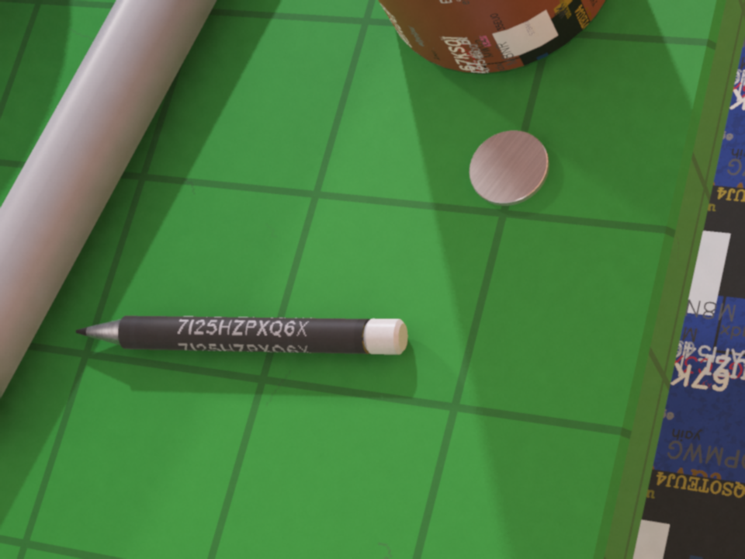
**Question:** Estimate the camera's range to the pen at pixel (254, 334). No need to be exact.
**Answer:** 51 cm

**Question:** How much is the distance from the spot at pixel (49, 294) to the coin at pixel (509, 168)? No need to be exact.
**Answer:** 13 cm

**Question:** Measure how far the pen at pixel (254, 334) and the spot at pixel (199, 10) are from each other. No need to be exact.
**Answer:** 10 cm

